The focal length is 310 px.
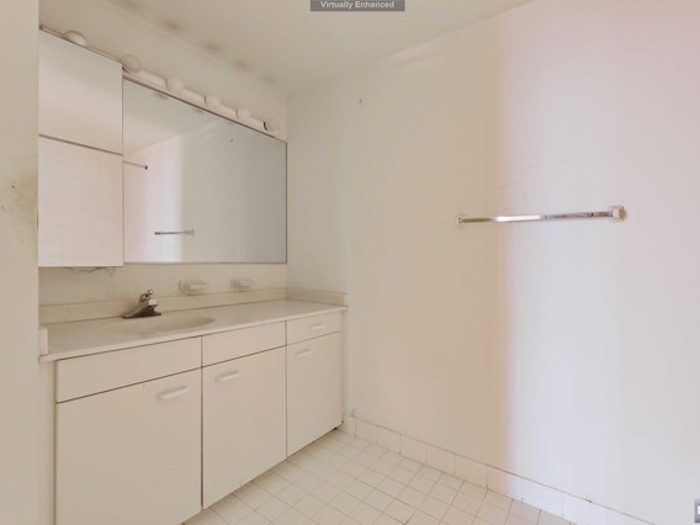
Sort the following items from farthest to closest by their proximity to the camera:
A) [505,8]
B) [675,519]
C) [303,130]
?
[303,130]
[505,8]
[675,519]

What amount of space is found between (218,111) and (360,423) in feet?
6.58

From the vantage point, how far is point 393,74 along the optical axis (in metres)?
1.73

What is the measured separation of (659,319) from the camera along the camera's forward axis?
1086 millimetres

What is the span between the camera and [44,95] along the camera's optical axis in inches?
46.2

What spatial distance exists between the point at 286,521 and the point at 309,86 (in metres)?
2.36

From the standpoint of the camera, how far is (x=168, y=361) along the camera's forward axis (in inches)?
45.3

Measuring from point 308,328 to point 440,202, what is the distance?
3.14ft

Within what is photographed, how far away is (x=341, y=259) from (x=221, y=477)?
1214 mm

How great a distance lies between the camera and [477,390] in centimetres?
148

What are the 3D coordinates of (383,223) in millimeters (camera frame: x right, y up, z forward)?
(195, 221, 1788)

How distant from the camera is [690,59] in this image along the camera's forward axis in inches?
40.6

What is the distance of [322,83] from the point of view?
205cm

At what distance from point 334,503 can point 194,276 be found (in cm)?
131

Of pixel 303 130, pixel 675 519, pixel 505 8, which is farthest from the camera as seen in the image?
pixel 303 130

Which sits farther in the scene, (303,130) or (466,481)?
(303,130)

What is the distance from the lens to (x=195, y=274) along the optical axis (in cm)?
177

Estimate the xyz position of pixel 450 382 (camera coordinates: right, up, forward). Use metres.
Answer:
(0.50, -0.60, 1.56)

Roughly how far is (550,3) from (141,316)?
221 cm

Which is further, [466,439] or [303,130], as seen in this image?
[303,130]

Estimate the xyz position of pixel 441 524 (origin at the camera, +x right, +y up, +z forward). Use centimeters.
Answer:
(37, -104, 124)

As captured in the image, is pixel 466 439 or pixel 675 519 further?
pixel 466 439

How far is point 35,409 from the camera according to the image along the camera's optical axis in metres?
0.65
